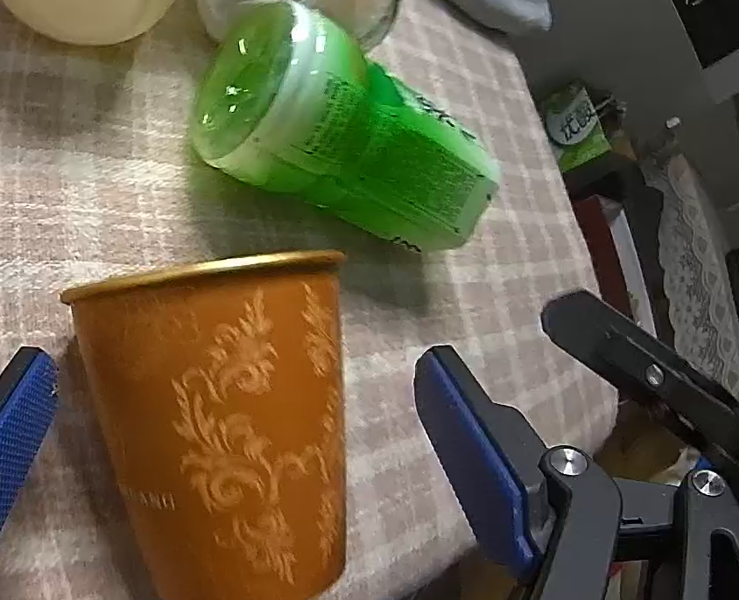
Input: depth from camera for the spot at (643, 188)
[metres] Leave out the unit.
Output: 1.058
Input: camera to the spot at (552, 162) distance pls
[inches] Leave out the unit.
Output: 18.0
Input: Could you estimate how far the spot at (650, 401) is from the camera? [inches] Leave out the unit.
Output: 5.7
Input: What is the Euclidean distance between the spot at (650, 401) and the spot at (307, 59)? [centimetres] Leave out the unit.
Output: 14.8
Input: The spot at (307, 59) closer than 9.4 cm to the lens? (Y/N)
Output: N.
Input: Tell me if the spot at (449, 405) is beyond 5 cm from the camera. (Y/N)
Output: Y.
